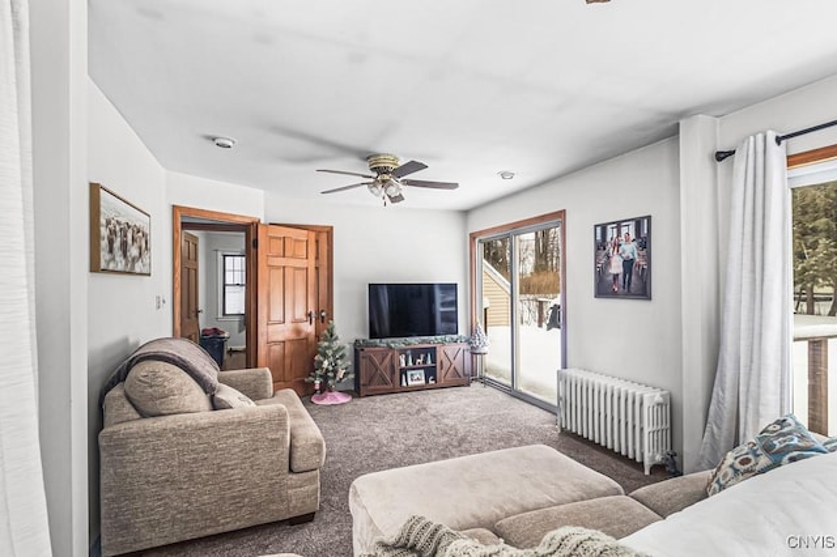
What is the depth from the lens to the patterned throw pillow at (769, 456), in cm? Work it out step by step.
Edge pixels: (706, 486), (836, 439)
Real size across the view ~ 44.5 cm
Apparent size = sqrt((836 - 706)**2 + (486 - 439)**2) = 138 px
Focal length ~ 420 px
Distance from the camera = focal length * real size / apparent size = 420 * 44.5 / 138 = 135.4 cm
